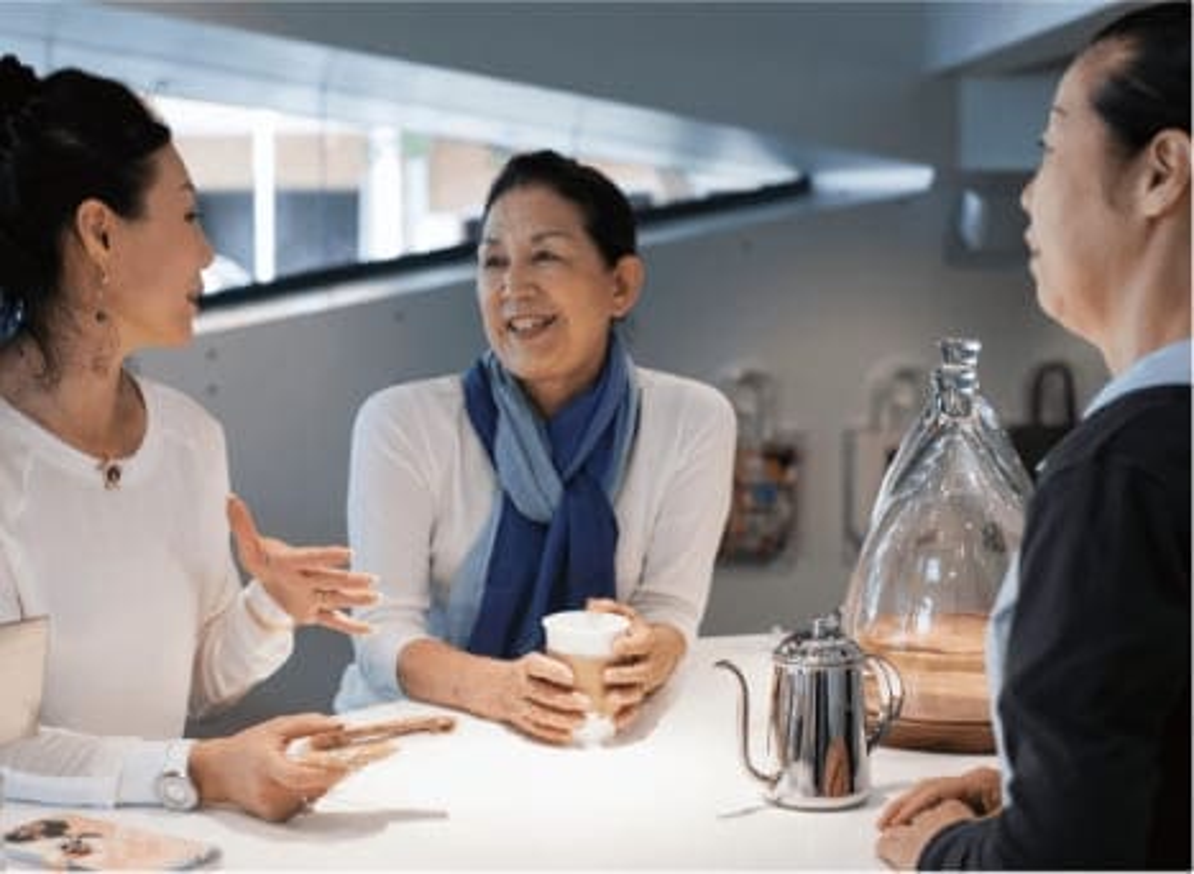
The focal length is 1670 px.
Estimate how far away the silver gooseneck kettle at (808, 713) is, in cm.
160.8
